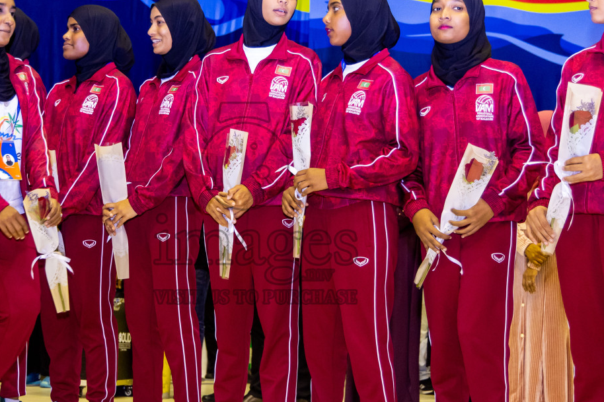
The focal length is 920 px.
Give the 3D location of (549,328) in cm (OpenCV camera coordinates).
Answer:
(143, 74, 541)

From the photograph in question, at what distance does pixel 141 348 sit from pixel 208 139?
99 centimetres

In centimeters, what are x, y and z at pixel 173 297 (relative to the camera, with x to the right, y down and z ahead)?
(-54, 41, 386)

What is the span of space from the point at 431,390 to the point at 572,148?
5320mm

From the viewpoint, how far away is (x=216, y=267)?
363 cm

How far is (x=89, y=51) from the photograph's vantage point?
441 cm

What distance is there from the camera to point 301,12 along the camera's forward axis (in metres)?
8.69

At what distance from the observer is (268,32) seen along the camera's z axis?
12.2ft

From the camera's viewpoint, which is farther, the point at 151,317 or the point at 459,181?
the point at 151,317

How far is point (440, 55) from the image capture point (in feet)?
11.4

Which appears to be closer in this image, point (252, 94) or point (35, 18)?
point (252, 94)

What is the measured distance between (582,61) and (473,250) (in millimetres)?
733

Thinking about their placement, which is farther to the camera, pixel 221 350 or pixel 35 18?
pixel 35 18

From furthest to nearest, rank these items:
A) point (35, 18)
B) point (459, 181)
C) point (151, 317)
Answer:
1. point (35, 18)
2. point (151, 317)
3. point (459, 181)

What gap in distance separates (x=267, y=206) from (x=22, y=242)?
103 cm

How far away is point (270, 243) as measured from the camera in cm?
356

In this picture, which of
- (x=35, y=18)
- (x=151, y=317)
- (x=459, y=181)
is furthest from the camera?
(x=35, y=18)

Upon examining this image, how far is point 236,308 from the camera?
362cm

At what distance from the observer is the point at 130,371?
6270 millimetres

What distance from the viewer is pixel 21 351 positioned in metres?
4.03

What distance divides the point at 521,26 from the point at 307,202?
6.05 meters

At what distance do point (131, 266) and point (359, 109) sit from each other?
50.3 inches

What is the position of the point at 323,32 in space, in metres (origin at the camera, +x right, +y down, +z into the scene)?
(0.20, -1.59, 8.69)
